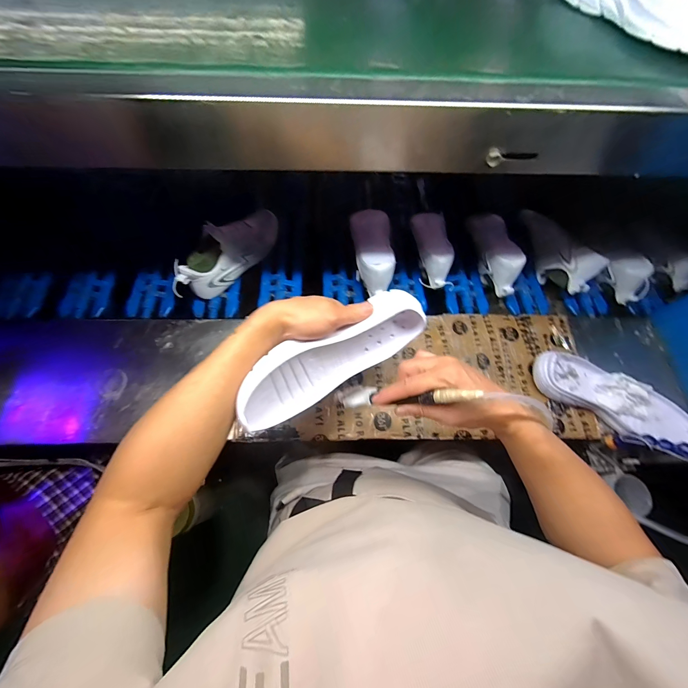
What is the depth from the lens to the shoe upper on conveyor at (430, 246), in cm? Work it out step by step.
Edges: (421, 213), (442, 287)
Actual size parallel to the image plane ≈ 17.3 cm
Apparent size = √((442 − 421)² + (287 − 213)²) = 77 px
Focal length ≈ 310 px
Distance = focal length × actual size / apparent size = 310 × 17.3 / 77 = 69.6 cm
